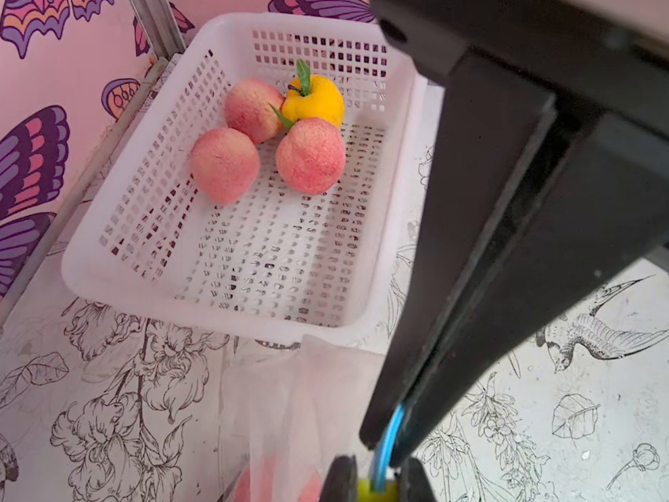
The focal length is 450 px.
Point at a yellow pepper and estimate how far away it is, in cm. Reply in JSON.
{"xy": [321, 102], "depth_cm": 50.6}
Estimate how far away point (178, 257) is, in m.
0.473
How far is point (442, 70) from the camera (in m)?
0.101
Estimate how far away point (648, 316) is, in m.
0.444
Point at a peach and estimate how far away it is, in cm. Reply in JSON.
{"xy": [222, 158], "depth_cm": 46.3}
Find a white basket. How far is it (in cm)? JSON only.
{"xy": [276, 265], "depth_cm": 47.5}
